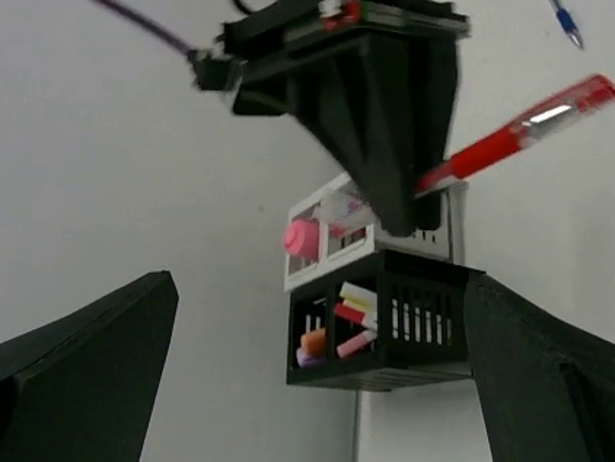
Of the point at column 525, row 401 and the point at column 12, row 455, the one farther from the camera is the point at column 525, row 401.
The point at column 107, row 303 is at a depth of 12.4 cm.
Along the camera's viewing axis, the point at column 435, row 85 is 23.1 cm out.
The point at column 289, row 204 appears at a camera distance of 81.7 cm.
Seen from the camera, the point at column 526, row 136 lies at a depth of 18.3 cm.
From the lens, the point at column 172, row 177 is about 74.9 cm away.
